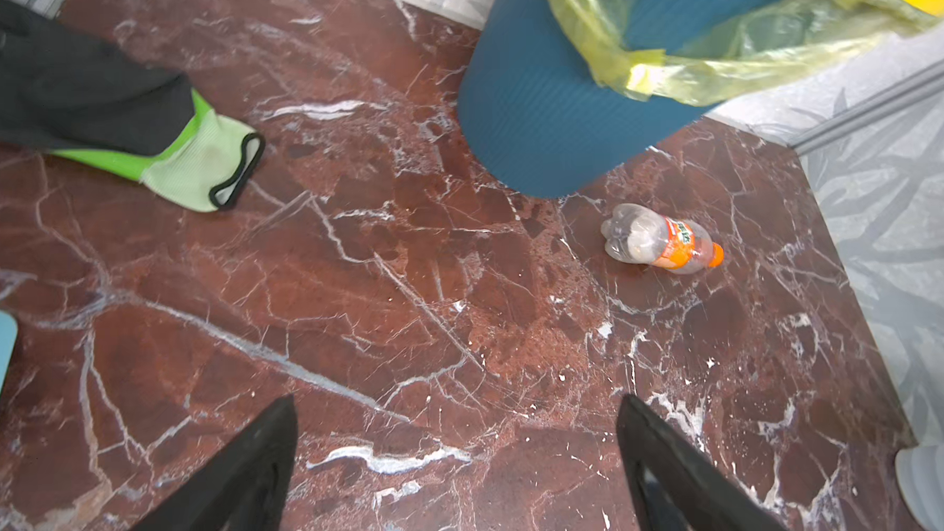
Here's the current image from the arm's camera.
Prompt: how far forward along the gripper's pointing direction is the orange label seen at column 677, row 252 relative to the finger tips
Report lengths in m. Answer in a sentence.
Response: The gripper's remaining advance to be level with the orange label seen at column 677, row 252 is 0.27 m.

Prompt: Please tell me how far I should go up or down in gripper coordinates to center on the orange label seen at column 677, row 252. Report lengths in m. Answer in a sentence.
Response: For the arm to point straight at the orange label seen at column 677, row 252, its up/down shift in gripper coordinates is 0.12 m down.

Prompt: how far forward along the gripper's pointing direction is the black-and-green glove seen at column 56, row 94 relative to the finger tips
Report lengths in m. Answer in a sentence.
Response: The gripper's remaining advance to be level with the black-and-green glove seen at column 56, row 94 is 0.21 m.

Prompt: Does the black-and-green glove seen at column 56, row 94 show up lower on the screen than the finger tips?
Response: No.

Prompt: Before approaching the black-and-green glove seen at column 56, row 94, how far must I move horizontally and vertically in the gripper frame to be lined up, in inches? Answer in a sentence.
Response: To center the black-and-green glove seen at column 56, row 94 on the tool axis, the gripper moves 12 in left and 2 in up.

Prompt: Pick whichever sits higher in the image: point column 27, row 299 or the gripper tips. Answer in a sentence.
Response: In the image, point column 27, row 299 appears higher than the gripper tips.

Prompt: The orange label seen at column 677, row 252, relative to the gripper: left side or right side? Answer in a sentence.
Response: Horizontally, the orange label seen at column 677, row 252 is offset from the gripper to the right.

